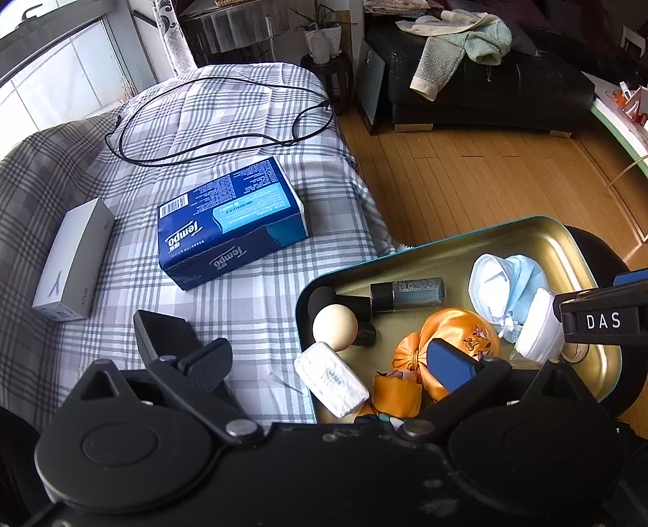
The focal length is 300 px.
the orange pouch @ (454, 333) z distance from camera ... 21.8 centimeters
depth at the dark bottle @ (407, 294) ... 26.4 centimeters
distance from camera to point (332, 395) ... 18.6 centimeters
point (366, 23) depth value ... 90.7 centimeters
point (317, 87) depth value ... 55.6 centimeters
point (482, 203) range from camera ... 85.7 centimeters
